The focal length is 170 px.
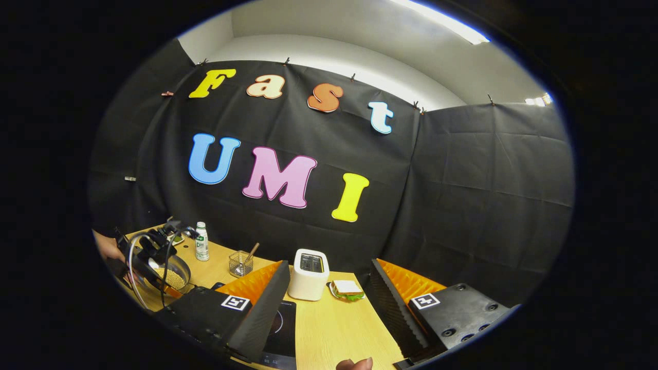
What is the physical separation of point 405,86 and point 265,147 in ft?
5.936

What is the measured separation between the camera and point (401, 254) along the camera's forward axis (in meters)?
0.930

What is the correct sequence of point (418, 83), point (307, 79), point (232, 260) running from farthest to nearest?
point (418, 83)
point (307, 79)
point (232, 260)

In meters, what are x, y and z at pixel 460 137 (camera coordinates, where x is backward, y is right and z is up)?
(-0.812, 0.888, 0.390)

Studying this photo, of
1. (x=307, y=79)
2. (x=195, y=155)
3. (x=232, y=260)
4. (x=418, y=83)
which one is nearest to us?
(x=232, y=260)

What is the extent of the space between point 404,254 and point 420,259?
126mm

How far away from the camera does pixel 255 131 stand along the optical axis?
0.861 metres

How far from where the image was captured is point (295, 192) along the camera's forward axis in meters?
0.926

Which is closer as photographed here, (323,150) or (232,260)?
(232,260)

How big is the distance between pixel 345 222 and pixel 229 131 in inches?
37.63

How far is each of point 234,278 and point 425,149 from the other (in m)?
1.422

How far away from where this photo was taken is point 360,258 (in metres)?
1.019

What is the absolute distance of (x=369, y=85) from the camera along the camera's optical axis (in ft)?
3.488

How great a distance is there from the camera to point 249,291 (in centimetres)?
8.4

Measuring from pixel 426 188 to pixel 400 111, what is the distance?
709 millimetres

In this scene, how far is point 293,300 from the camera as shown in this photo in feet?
1.509

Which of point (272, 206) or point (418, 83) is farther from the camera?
point (418, 83)

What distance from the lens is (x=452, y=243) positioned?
67.6 centimetres

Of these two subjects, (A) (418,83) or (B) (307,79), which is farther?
(A) (418,83)

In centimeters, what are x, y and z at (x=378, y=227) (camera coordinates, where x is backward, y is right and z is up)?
(-103.9, 32.1, -29.3)

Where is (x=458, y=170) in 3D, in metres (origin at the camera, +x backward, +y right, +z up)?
(-0.790, 0.788, 0.127)

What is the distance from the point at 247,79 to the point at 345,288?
1505 mm

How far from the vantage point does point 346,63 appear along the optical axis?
131.3 centimetres
